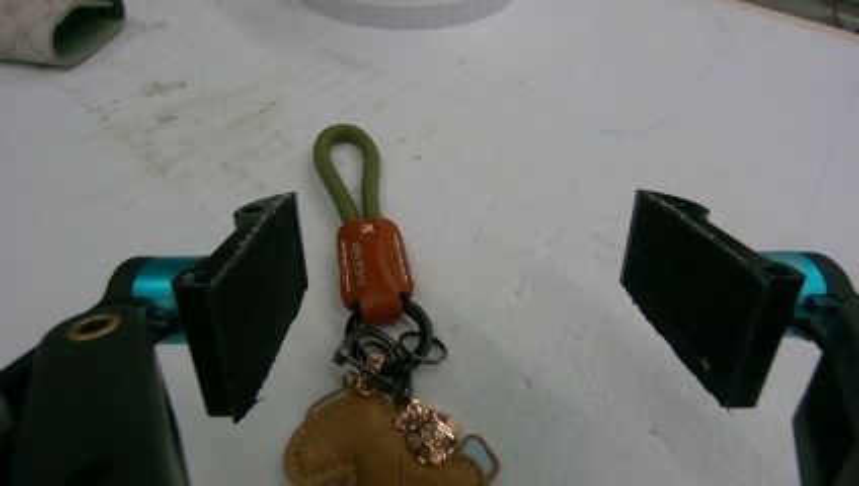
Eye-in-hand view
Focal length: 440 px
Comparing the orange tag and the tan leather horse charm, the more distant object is the orange tag.
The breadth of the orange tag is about 2 centimetres.
